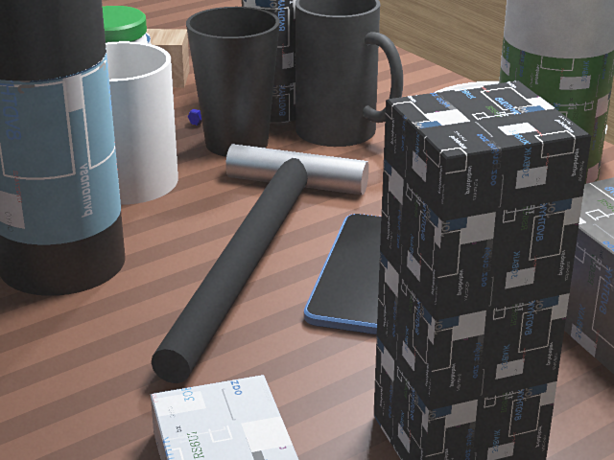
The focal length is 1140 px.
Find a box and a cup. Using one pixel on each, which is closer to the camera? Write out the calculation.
Box: pixel (475, 270), depth ≈ 53.5 cm
Cup: pixel (234, 74), depth ≈ 90.0 cm
Compare the depths: 53.5 < 90.0
Answer: box
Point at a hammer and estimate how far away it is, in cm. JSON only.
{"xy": [249, 243], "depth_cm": 77.6}
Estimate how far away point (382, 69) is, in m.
1.114
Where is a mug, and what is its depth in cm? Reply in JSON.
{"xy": [341, 71], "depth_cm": 92.9}
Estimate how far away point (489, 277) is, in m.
0.540
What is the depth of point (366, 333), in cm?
72.5
